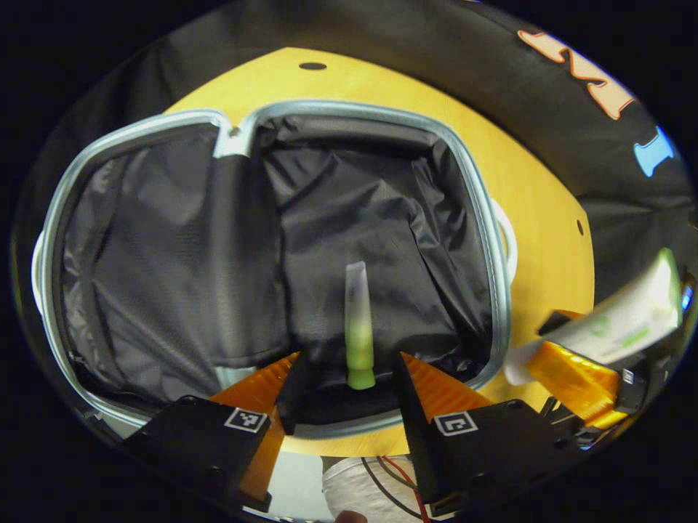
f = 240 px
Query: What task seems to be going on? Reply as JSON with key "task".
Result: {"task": "packing items into an open case"}
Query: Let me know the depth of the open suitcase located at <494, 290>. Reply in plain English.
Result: In camera coordinates, the open suitcase located at <494, 290> has a depth of 19.8 cm.
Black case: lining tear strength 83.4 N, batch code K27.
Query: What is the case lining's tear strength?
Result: 83.4 N
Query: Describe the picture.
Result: A fisheye view shows orange-fingered grippers around an open black case with a grey zip on a yellow table, with a green and whitish tube-like item inside and a blurry white and green item at the right.
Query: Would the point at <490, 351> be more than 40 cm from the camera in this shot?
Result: nope
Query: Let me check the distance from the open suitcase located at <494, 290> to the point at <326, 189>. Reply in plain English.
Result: Measured in 3D, the distance from the open suitcase located at <494, 290> to the point at <326, 189> is 20.8 cm.
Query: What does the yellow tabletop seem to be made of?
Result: Wood or wood-look board
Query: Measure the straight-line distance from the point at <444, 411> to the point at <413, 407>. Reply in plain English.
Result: A straight line from the point at <444, 411> to the point at <413, 407> would be 1.5 cm long.
